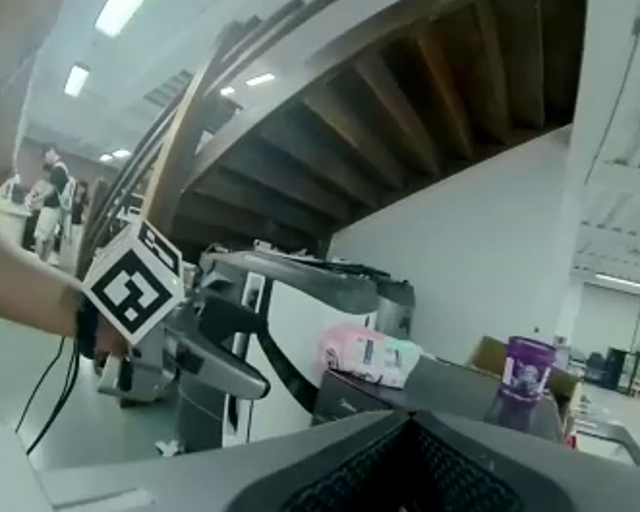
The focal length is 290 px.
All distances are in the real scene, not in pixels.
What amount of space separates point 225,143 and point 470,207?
157.3 cm

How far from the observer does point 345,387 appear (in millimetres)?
662

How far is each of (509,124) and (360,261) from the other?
59.00 inches

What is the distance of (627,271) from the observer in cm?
295.6

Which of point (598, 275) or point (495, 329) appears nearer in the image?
point (495, 329)

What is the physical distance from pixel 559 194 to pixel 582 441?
154.8cm

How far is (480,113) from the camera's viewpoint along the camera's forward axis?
1.50 m

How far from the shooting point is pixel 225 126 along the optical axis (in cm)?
152.8

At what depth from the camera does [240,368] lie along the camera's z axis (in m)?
0.26

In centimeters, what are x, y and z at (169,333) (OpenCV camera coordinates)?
(-13.0, 6.2, 24.6)

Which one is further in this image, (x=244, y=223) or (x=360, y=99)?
(x=244, y=223)

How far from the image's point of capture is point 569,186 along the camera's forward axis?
5.077 ft

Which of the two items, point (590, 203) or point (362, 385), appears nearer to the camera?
point (362, 385)

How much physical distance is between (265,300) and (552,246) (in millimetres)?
1721

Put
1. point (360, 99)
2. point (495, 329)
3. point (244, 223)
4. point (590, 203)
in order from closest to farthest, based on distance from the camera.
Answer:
point (360, 99) → point (495, 329) → point (244, 223) → point (590, 203)

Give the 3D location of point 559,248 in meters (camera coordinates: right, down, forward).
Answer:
(1.658, -0.075, 1.593)

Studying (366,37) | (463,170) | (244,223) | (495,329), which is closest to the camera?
(366,37)

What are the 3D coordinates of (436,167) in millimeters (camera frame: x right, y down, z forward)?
(785, -643, 1901)

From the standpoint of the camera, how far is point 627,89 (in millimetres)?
820

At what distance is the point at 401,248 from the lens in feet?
6.92

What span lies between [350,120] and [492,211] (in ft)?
3.66

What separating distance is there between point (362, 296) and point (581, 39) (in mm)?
1682

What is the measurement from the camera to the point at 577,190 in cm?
172.5
